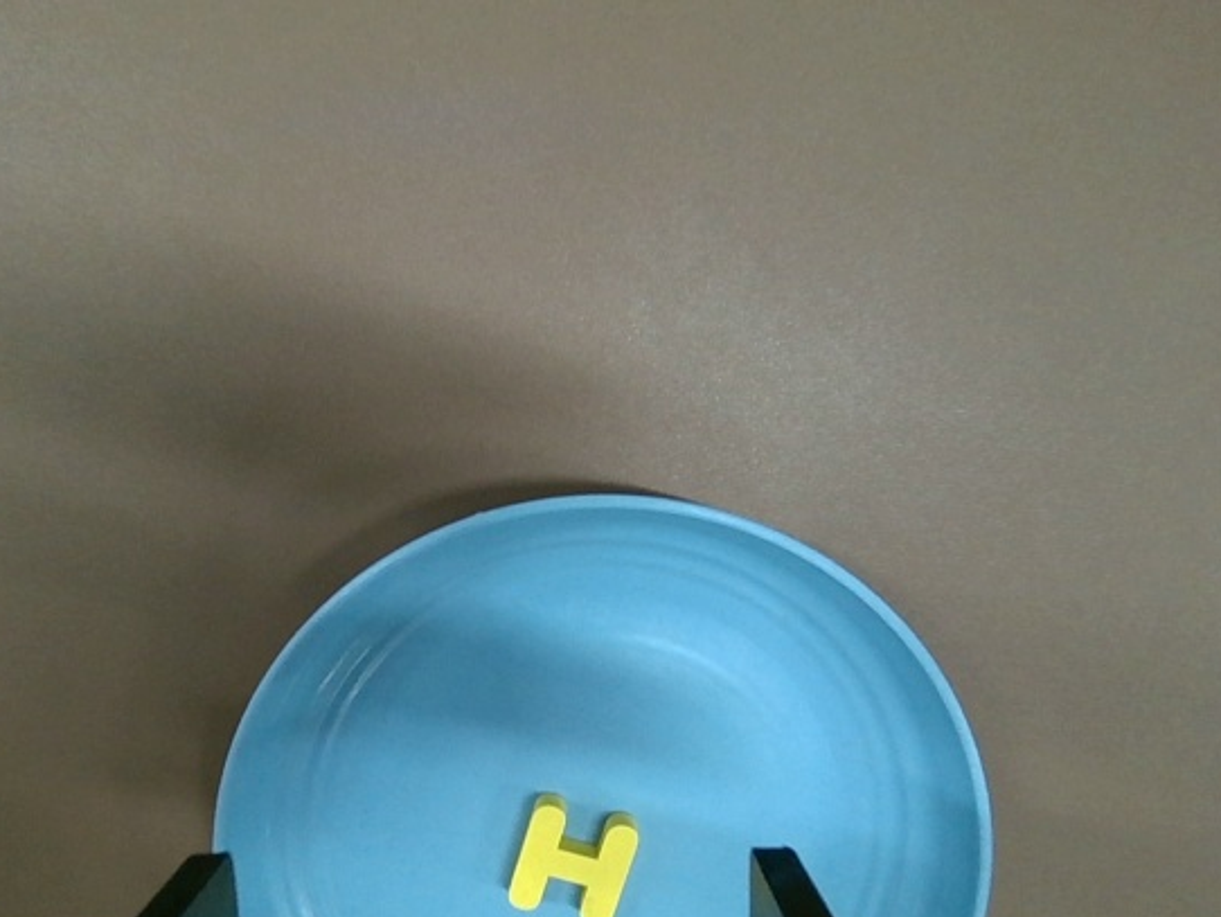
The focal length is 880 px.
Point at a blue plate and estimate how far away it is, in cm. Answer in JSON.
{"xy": [661, 663], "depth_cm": 23.0}
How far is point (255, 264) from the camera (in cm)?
21.7
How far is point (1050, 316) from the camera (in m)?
0.22
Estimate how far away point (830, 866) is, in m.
0.24
